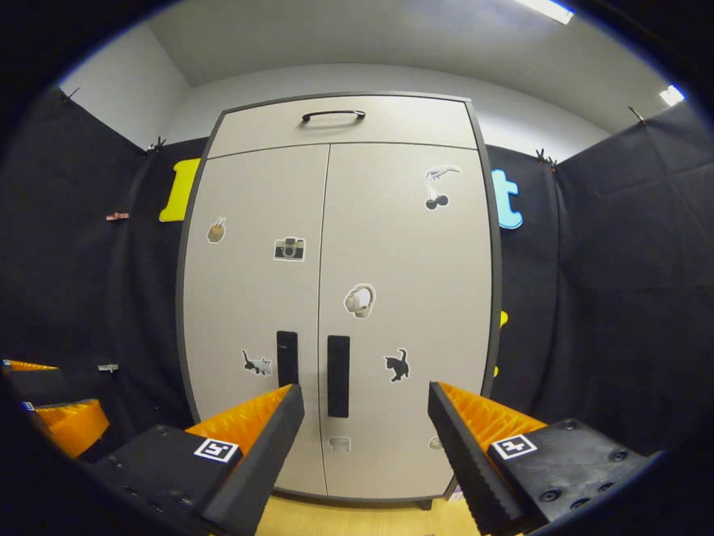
Find the depth of the pale double-door shoe cabinet at <338, 296>. In meters, please. Answer in a sentence.
I'd estimate 0.357m.
How far is the curved handle at <332, 112> from where the picture was taken (meters)? Tell me briefly.
0.394m, roughly.
How far is the spot at <440, 104> from where the picture was taken (meters)? Tell me briefly.
About 0.385m.
How far is it from the pale double-door shoe cabinet at <338, 296> over to the spot at <378, 321> (meters)? Tell me briefly.
approx 0.069m
Tell me the distance between the curved handle at <332, 112> and the spot at <200, 123>. In meters, please. Answer in a sentence.
The distance is about 1.128m.
What distance is there between the spot at <390, 416> and the spot at <440, 104> (meters)? Tell me briefly.
Around 0.627m, point to point.
When you look at this picture and think about how far things are from the camera, which would you say is nearer, the spot at <200, 123> or the spot at <378, 321>? Answer in a sentence.
That's the spot at <378, 321>.
Depth estimate for the spot at <533, 274>, please. In meters, please. Answer in a sentence.
It's roughly 0.807m from the lens.
